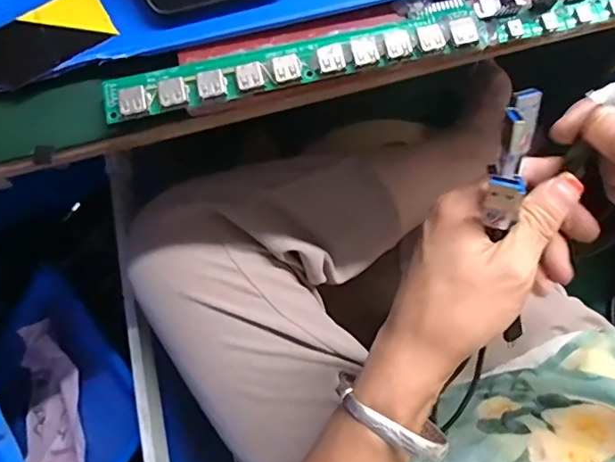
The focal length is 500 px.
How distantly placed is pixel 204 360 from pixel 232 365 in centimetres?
2.0

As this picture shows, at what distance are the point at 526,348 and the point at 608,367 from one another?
0.217 feet

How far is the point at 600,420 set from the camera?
0.344 metres

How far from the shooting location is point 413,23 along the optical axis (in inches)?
10.19

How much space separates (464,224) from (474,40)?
10.4 cm

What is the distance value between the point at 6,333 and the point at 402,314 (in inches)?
22.57

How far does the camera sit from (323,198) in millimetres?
433

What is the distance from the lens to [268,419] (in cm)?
39.8

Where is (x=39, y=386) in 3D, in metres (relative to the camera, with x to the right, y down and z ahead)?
(-0.305, 0.177, 0.641)

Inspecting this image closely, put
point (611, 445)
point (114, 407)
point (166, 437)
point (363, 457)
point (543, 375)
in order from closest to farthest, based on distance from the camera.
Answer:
1. point (363, 457)
2. point (611, 445)
3. point (543, 375)
4. point (166, 437)
5. point (114, 407)

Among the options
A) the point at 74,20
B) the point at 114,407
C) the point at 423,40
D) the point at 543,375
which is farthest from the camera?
the point at 114,407

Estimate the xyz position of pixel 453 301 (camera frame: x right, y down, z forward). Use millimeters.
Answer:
(63, 30, 211)

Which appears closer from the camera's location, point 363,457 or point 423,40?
point 363,457

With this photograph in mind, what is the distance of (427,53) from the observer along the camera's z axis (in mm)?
252

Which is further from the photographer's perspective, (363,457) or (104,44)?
(104,44)

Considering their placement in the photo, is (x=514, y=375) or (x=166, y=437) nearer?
(x=514, y=375)

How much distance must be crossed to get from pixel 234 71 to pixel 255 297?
0.192 metres

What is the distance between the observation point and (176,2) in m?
0.261

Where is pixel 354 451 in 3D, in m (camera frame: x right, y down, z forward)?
(0.021, 0.094, 0.224)

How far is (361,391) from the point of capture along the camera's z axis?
0.227 m

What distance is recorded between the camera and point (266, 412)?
39.8 centimetres

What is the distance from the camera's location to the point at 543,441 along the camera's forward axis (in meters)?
0.330
